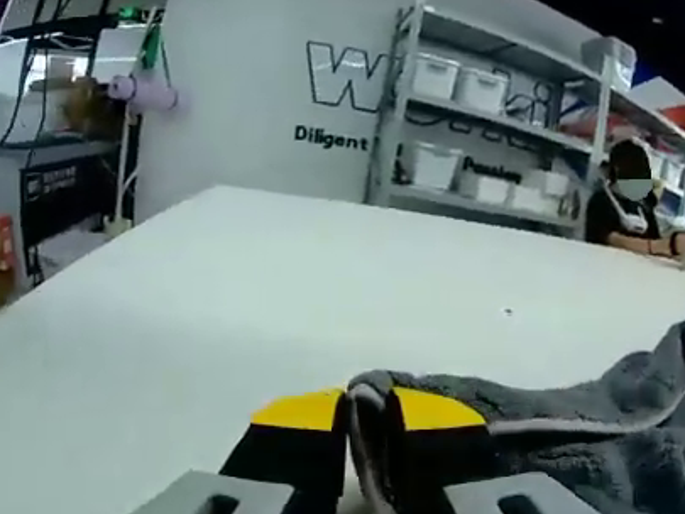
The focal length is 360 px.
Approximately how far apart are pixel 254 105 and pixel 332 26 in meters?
0.817

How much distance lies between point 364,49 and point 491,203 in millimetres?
1428

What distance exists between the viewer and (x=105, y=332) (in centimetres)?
22.0

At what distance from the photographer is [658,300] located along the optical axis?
49.9 centimetres

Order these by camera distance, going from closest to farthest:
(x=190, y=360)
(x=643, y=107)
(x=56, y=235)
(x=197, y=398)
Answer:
1. (x=197, y=398)
2. (x=190, y=360)
3. (x=56, y=235)
4. (x=643, y=107)

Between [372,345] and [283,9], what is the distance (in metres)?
2.625

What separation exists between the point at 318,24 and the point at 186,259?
246.3cm

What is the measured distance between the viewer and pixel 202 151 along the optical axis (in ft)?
7.650

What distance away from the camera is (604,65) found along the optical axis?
1.801 meters

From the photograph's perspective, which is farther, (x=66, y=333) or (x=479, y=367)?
(x=479, y=367)

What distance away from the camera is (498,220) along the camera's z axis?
8.935 ft

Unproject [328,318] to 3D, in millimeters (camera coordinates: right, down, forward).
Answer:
(-12, 55, 316)

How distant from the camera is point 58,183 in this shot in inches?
59.88

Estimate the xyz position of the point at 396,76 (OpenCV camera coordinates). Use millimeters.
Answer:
(372, -1270, 2295)

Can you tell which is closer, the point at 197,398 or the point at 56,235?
the point at 197,398

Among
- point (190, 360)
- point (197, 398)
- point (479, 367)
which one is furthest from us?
point (479, 367)

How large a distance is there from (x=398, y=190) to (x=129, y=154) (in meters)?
1.898

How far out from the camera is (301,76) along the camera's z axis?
2.321 m

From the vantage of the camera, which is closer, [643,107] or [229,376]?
[229,376]

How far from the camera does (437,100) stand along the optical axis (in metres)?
1.850

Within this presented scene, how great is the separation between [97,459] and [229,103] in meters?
2.535

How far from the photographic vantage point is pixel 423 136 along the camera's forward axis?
2.547 meters

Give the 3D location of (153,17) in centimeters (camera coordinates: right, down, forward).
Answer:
(-121.2, -144.7, 163.2)
